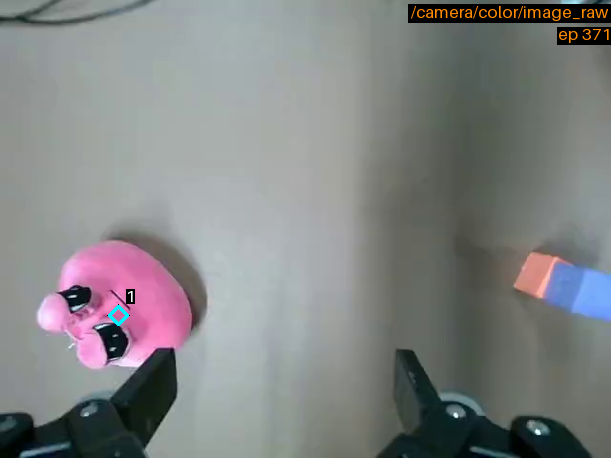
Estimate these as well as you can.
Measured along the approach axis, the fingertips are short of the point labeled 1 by two hundred ninety millimetres.
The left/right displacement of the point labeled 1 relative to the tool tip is two hundred thirty-one millimetres to the left.
